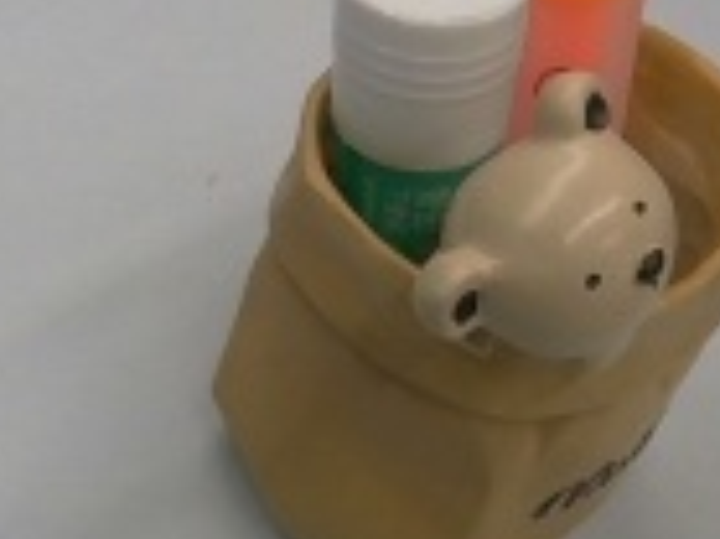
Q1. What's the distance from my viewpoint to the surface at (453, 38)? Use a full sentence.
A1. The camera sees the surface at (453, 38) at a depth of 141mm.

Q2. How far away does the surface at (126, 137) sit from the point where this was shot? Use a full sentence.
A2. The z-distance from the camera to the surface at (126, 137) is 264mm.

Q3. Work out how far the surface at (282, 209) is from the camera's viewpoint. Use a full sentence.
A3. Seen from the camera, the surface at (282, 209) lies at a depth of 167mm.

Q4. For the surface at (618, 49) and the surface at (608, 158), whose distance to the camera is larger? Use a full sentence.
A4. Between the surface at (618, 49) and the surface at (608, 158), the greater distance from the camera belongs to the surface at (618, 49).

